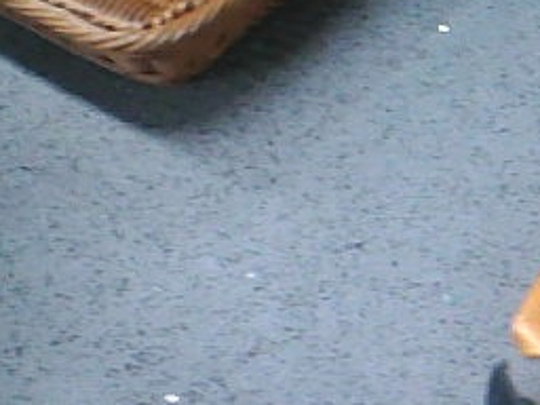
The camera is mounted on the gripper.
Query: Find the depth of pixel [228, 340]. No need to be exact.
Result: approx. 406 mm
Query: From where this photo was taken, how far away is pixel [169, 186]? No need to be exact.
Result: approx. 464 mm
Query: Depth difference? pixel [403, 45] vs. pixel [433, 374]. No need to be exact.
Result: approx. 127 mm
Query: how far is it pixel [528, 281] to pixel [169, 186]
No need to be exact.
Result: approx. 162 mm
Query: Distance of pixel [526, 87] relative to pixel [290, 330]? No need to be exact.
Result: approx. 174 mm
Query: How far does the camera sit from pixel [290, 330]? No need to be exact.
Result: approx. 406 mm
Query: Find how much deeper pixel [526, 87] is than pixel [528, 281] in this image. No need to be exact.
Result: approx. 76 mm
Query: how far pixel [433, 374] from pixel [228, 340]
No need to be exact.
Result: approx. 80 mm
